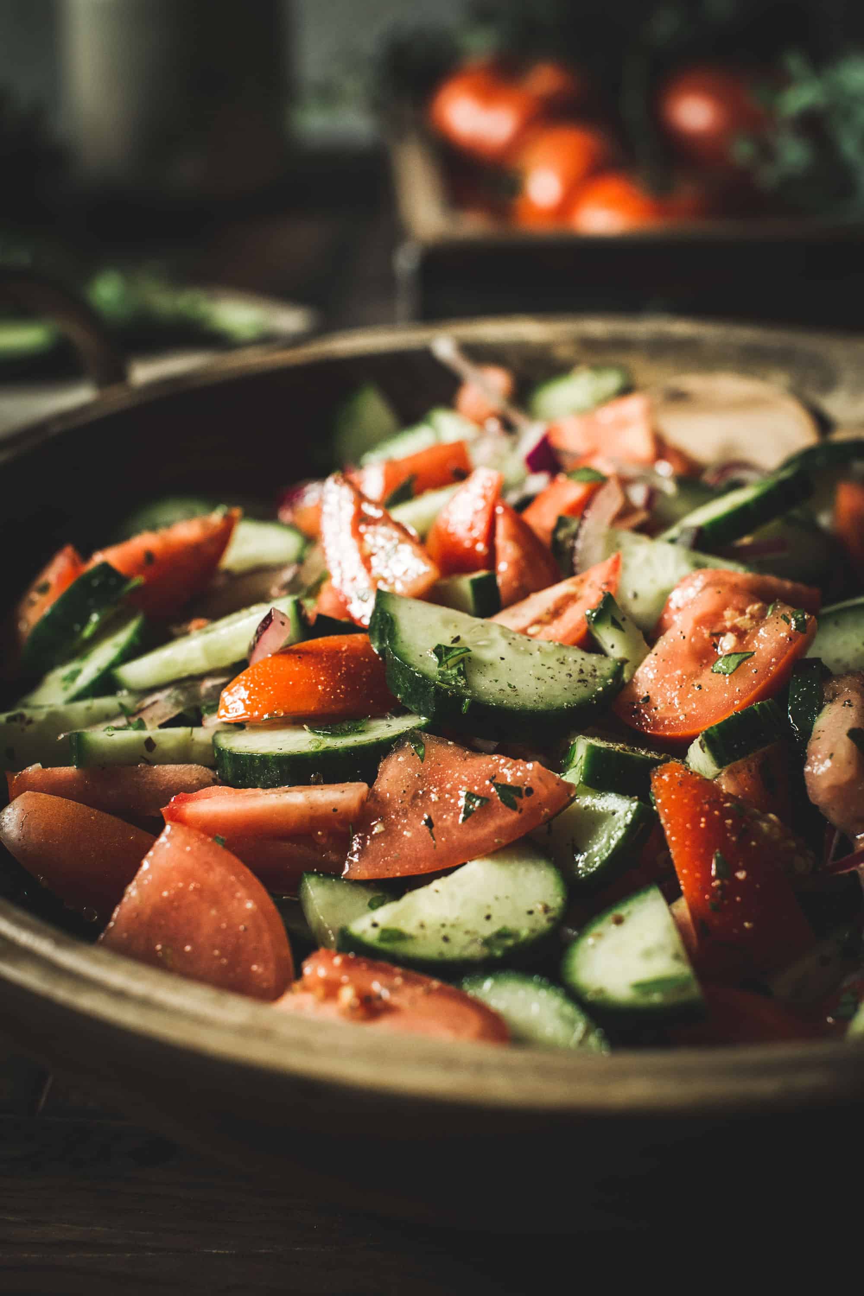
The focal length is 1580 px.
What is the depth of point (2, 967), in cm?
23.1
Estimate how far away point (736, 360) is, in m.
0.431
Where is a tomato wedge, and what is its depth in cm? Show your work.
Position in the image: (390, 999)
Edge pixels: (297, 981), (504, 1025)
Apparent size = √((504 − 297)² + (1025 − 981)²) = 212 px
Real size ≈ 3.3 cm
Depth = focal length × real size / apparent size = 1580 × 3.3 / 212 = 24.6 cm
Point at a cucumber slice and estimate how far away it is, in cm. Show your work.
Position in the image: (483, 670)
Edge pixels: (370, 636), (605, 701)
Apparent size = √((605 − 370)² + (701 − 636)²) = 244 px
Real size ≈ 4.5 cm
Depth = focal length × real size / apparent size = 1580 × 4.5 / 244 = 29.1 cm
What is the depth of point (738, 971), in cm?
26.6
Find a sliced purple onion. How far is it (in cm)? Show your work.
Position in the image: (596, 525)
Edge pixels: (576, 574), (615, 477)
Apparent size = √((615 − 576)² + (574 − 477)²) = 105 px
Real size ≈ 2.2 cm
Depth = focal length × real size / apparent size = 1580 × 2.2 / 105 = 33.1 cm
